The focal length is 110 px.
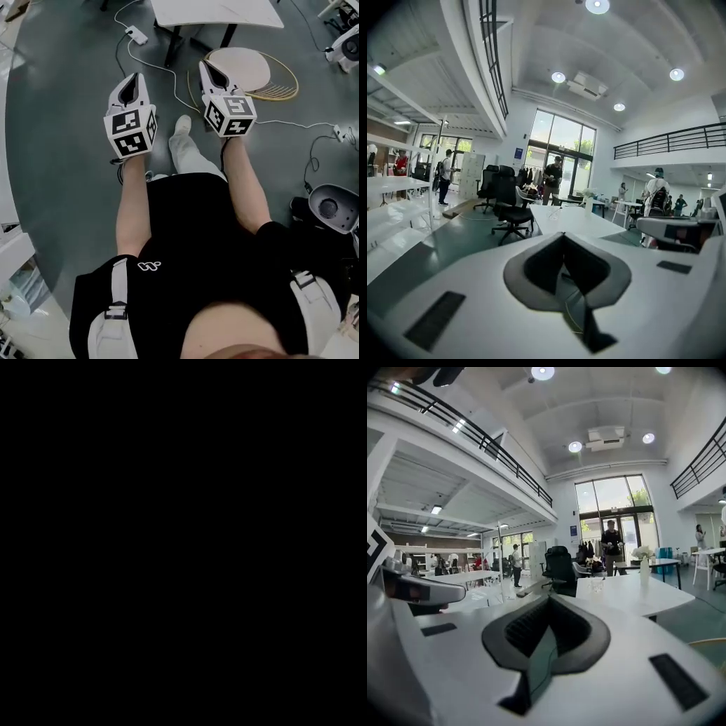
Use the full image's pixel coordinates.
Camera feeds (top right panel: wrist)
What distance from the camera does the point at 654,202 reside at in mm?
1408

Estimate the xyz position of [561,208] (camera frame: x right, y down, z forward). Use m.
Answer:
(0.175, 0.333, 1.166)

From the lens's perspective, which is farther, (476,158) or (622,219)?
(476,158)

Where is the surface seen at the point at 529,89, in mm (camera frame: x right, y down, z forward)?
(-904, -4272, 4177)

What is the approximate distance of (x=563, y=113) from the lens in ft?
15.787

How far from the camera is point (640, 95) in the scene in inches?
120.46

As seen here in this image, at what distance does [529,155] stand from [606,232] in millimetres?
4564

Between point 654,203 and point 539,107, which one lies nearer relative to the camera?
point 654,203

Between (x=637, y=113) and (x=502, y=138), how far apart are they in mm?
6720

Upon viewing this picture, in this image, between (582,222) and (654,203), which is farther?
(654,203)

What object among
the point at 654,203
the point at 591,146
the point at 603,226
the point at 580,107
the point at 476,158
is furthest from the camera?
the point at 591,146

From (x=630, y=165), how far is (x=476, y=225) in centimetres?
587.8

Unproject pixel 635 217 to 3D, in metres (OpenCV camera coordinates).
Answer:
(2.403, 1.048, 2.207)

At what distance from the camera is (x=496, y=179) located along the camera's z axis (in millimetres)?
1537

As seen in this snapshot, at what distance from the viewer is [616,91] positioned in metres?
3.565

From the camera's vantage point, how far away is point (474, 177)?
3.747 m

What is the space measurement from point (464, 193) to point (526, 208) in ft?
10.962

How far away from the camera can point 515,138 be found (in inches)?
175.08

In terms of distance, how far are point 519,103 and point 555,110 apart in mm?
1800

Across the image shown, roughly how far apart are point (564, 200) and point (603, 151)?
4739 millimetres

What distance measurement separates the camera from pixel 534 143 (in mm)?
4805

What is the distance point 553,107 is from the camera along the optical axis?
4.729 meters

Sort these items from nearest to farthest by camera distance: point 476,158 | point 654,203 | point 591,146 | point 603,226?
point 603,226 → point 654,203 → point 476,158 → point 591,146
